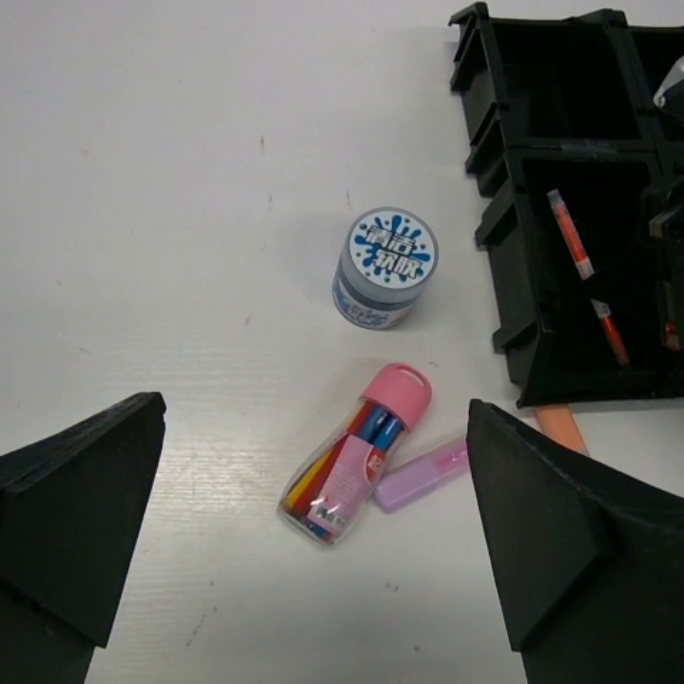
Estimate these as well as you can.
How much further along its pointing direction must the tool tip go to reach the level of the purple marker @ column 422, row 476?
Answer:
92 millimetres
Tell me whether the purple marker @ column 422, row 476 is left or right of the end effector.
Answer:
right
